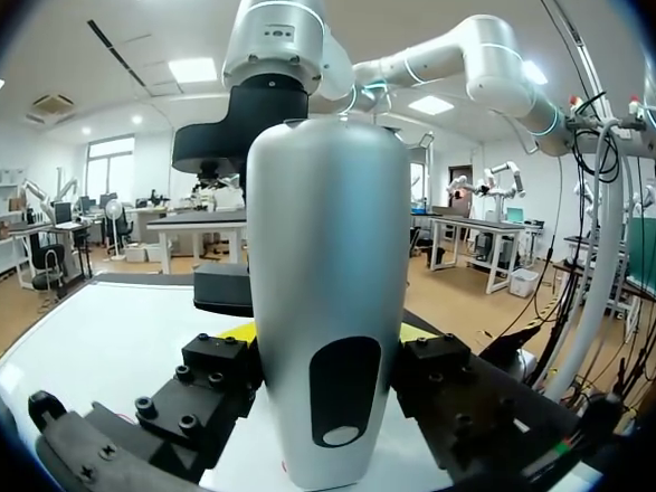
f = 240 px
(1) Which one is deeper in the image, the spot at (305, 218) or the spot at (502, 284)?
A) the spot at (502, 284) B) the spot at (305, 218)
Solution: A
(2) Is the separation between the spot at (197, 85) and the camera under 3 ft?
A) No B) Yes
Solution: A
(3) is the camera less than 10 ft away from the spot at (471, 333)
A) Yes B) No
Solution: A
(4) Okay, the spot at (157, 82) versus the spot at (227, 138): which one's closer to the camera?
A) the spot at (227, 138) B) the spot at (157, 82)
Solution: A
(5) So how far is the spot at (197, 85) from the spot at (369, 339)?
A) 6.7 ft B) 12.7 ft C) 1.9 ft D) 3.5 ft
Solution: B
